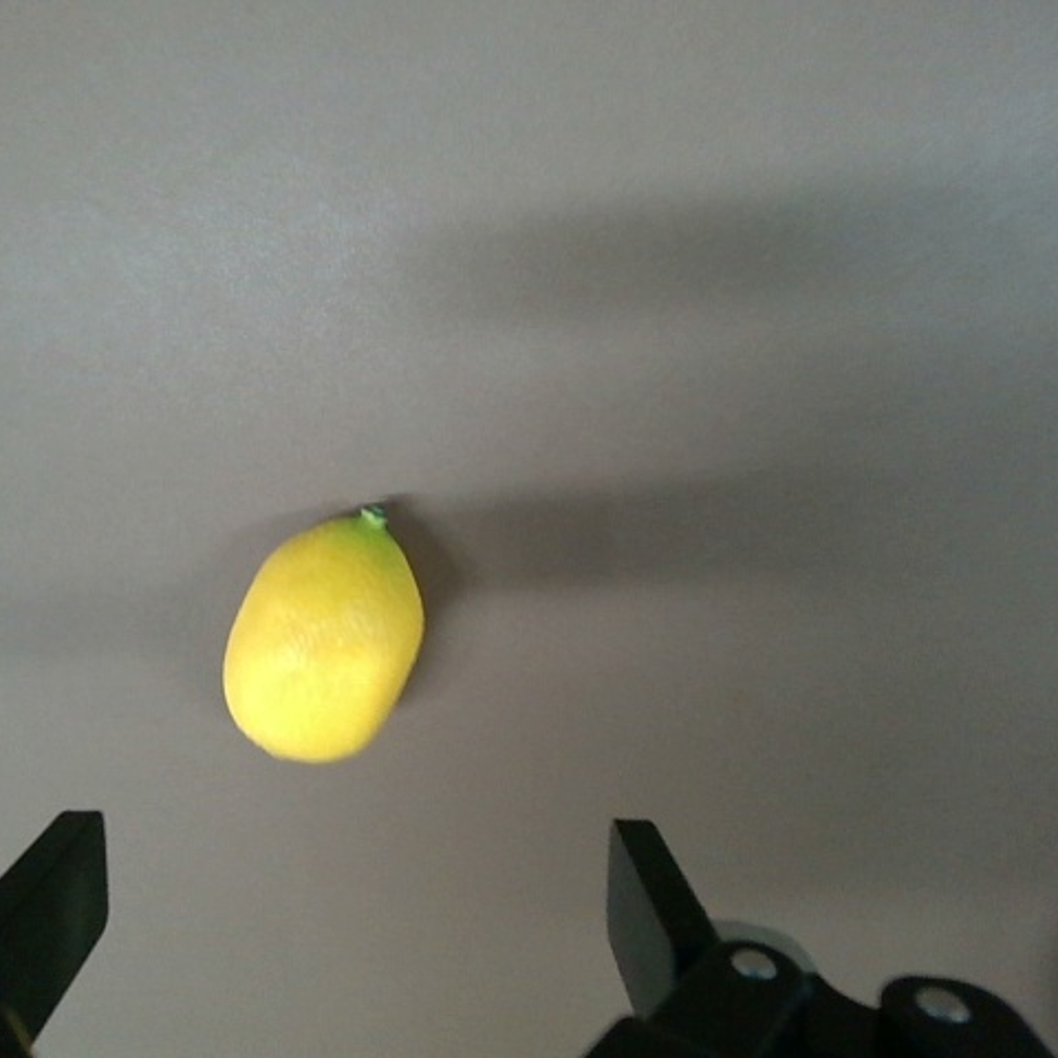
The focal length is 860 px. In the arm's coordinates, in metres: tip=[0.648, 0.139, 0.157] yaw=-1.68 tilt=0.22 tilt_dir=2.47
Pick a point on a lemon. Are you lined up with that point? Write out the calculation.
Lemon: at (329, 627)
Where the gripper would land: (428, 610)
Gap right in the image: about -0.029 m
Gap up in the image: about 0.003 m
Image right, in the arm's axes = (cos(yaw), sin(yaw)) = (cos(-1.68), sin(-1.68)) = (-0.109, -0.994)
Image up, in the arm's axes = (-sin(yaw), cos(yaw)) = (0.994, -0.109)
Move = gap right * image right + gap up * image up = -0.029 * (-0.109, -0.994) + 0.003 * (0.994, -0.109) = (0.006, 0.028) m
New position = tip + move = (0.648, 0.139) + (0.006, 0.028) = (0.654, 0.167) m
Distance to move = sqrt(0.006^2 + 0.028^2) = 0.029 m
Lined up (within 0.02 m)? 0.029 >= 0.02, so no
